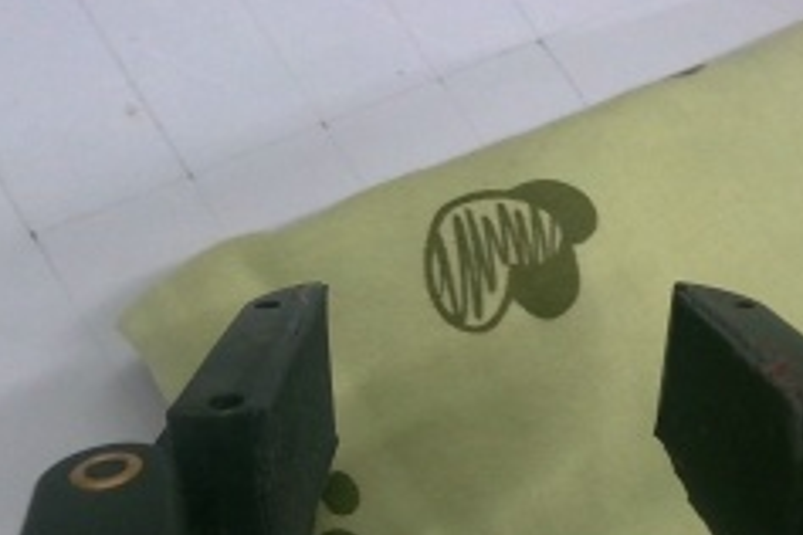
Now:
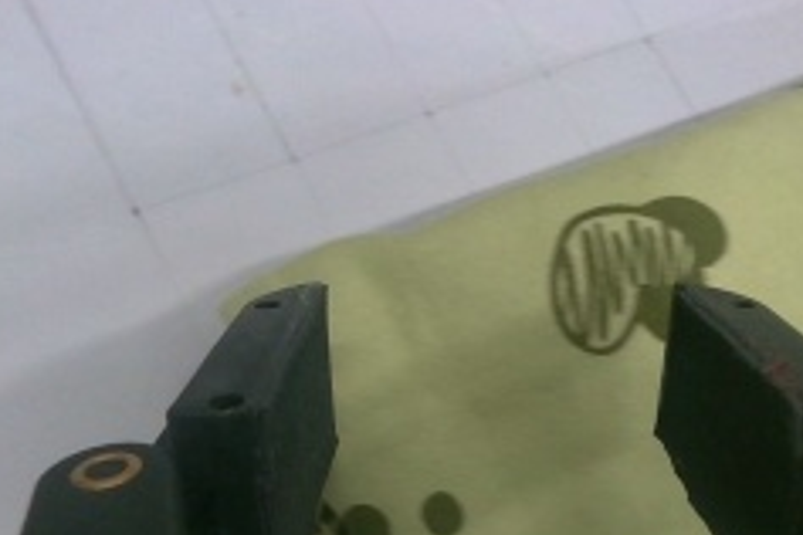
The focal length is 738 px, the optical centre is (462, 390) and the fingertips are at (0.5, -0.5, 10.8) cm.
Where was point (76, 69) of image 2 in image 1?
out of view
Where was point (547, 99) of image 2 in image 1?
[441, 104]
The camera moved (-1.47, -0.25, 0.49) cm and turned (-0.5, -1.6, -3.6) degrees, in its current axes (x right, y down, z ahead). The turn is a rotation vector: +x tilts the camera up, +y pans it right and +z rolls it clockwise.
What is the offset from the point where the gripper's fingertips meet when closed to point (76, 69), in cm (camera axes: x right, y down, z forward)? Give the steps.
In image 1: out of view, so can't triangulate
Depth by eye ≈ 13.3 cm
Right of the camera = (x - centre x) * depth / focal length = (76 - 462) * 13.3 / 738 = -7.0 cm
Down from the camera = (y - centre y) * depth / focal length = (69 - 390) * 13.3 / 738 = -5.8 cm
From the fingertips = (right, down, depth) - fingertips = (-7.0, -5.8, 13.3) - (0.5, -0.5, 10.8) = (-7.5, -5.3, 2.5) cm
If I closed now, would that point be between the fingertips? no
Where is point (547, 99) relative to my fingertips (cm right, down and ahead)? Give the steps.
In image 1: (441, 104)
Lens distortion: small
With the camera's turn undone = (441, 104) rotated by (0.5, 1.6, 3.6) degrees = (480, 96)
Shift in x = 480 - 547 = -67 px
Pixels from centre = 480 - 462 = 18 px
Depth = (focal length * move right - pixels from centre * move ahead) / shift = (738 * (-1.47) - 18 * 0.49) / (-67) = (-1084.86 - 8.82) / (-67) = -1093.68 / (-67) = 16.3 cm
Right of the camera = (x - centre x) * depth / focal length = (547 - 462) * 16.3 / 738 = 1.9 cm
Down from the camera = (y - centre y) * depth / focal length = (99 - 390) * 16.3 / 738 = -6.4 cm
From the fingertips = (right, down, depth) - fingertips = (1.9, -6.4, 16.3) - (0.5, -0.5, 10.8) = (1.4, -5.9, 5.5) cm
If I closed now, would that point be between the fingertips? no
